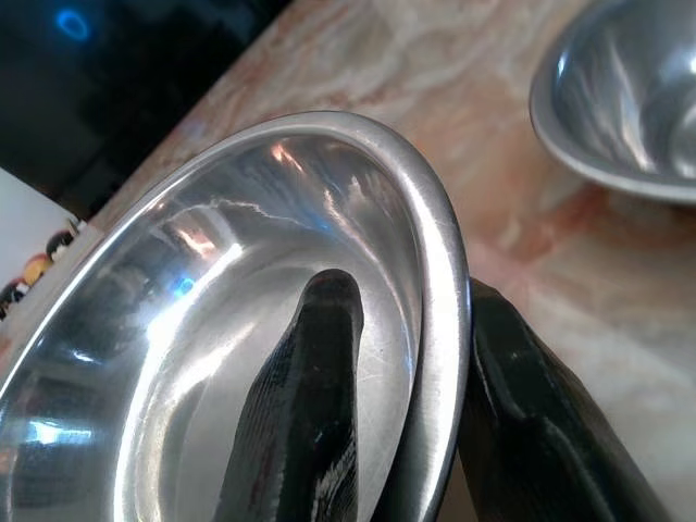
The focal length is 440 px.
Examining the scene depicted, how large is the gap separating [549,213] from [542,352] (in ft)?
0.362

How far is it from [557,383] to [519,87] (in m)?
0.197

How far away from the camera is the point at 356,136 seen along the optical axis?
0.119 m

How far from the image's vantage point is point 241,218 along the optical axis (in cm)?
17.6

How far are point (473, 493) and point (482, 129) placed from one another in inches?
7.25

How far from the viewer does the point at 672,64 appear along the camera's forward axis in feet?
0.498

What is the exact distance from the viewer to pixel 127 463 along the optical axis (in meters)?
0.163

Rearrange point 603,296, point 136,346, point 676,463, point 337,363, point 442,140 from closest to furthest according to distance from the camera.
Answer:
point 337,363, point 676,463, point 603,296, point 136,346, point 442,140

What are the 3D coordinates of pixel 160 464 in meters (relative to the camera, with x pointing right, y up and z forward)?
(-0.068, -0.077, 0.159)

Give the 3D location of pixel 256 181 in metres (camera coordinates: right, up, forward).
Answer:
(-0.034, 0.027, 0.163)

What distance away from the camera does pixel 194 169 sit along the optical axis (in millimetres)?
172

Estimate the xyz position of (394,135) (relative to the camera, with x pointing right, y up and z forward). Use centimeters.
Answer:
(1.2, 3.0, 11.2)

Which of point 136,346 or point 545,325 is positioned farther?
point 136,346

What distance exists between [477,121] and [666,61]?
86 millimetres

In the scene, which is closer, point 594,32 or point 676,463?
point 676,463

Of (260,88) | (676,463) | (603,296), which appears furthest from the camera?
(260,88)

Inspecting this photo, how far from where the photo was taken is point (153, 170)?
2.189 ft

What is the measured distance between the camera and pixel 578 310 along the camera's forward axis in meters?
0.138

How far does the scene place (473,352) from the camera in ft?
0.237

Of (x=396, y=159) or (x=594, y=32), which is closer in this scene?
(x=396, y=159)

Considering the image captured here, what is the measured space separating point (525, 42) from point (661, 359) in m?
0.195

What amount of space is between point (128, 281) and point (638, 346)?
18.5 centimetres

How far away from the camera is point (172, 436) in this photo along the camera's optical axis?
16.5 cm
